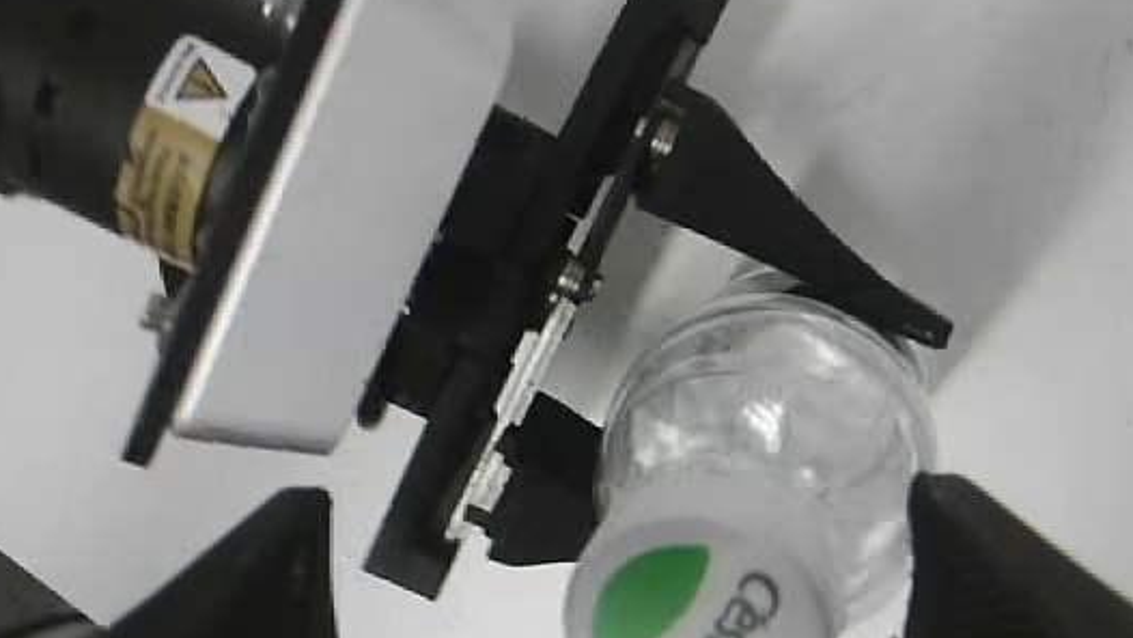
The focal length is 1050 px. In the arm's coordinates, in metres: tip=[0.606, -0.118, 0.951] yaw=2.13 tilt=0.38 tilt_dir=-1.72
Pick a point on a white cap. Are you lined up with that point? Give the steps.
White cap: pixel (696, 634)
Spot straight below the gripper: (621, 565)
Offset right in the image ~ 0.009 m
Offset up in the image ~ -0.006 m
Image right, in the arm's axes = (cos(yaw), sin(yaw)) = (cos(2.13), sin(2.13)) = (-0.531, 0.848)
Image up, in the arm's axes = (-sin(yaw), cos(yaw)) = (-0.848, -0.531)
Move = offset right * image right + offset up * image up = 0.009 * (-0.531, 0.848) + (-0.006) * (-0.848, -0.531) = (0.000, 0.011) m
New position = tip + move = (0.606, -0.118) + (0.000, 0.011) = (0.606, -0.107) m
Distance to move = sqrt(0.000**2 + 0.011**2) = 0.011 m
Lined up (within 0.02 m)? 0.011 < 0.02, so yes
